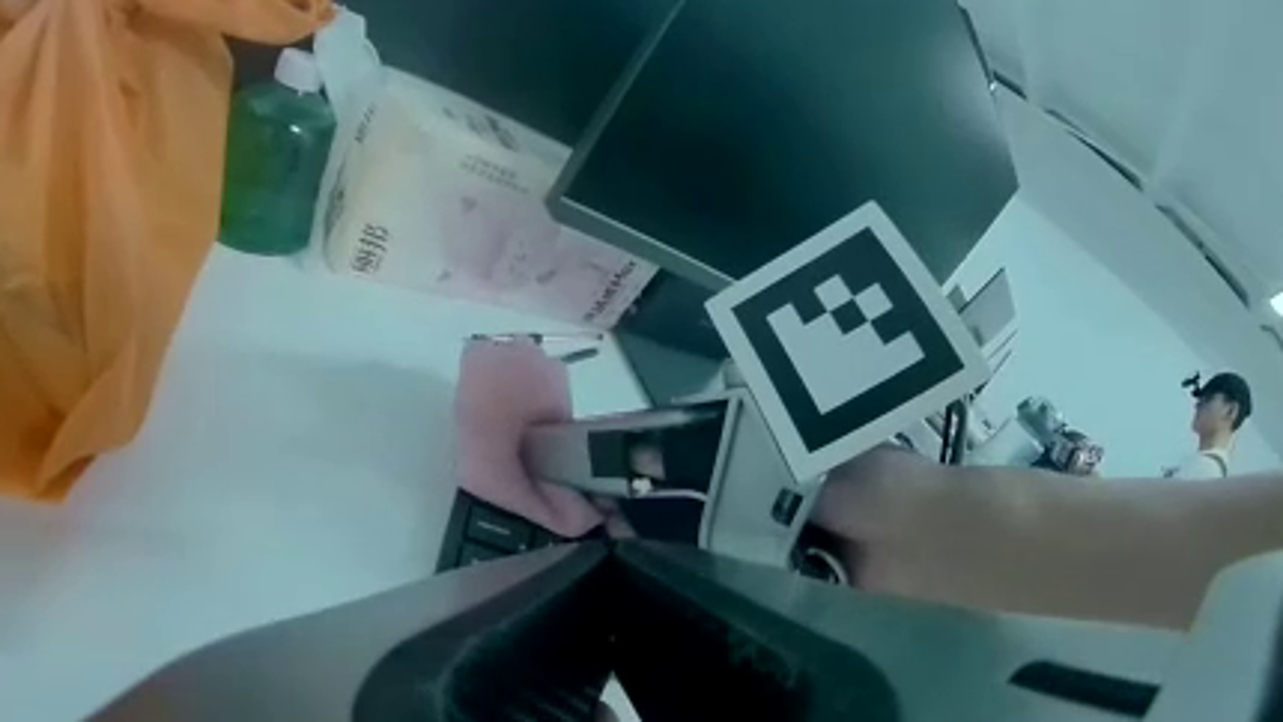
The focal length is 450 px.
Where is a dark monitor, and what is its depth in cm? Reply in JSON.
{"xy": [810, 82], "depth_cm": 27.2}
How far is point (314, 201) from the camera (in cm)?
25.4
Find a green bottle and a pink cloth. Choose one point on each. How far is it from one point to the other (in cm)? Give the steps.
Green bottle: at (281, 135), depth ≈ 22.6 cm
Pink cloth: at (511, 389), depth ≈ 21.7 cm
Offset across the image ≈ 20.8 cm
Depth offset = 22.6 - 21.7 = 0.9 cm
Straight-line distance = √(offset across the image² + depth offset²) = √(20.8² + 0.9²) = 20.8 cm
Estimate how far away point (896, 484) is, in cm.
13.5
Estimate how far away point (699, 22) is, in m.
0.224
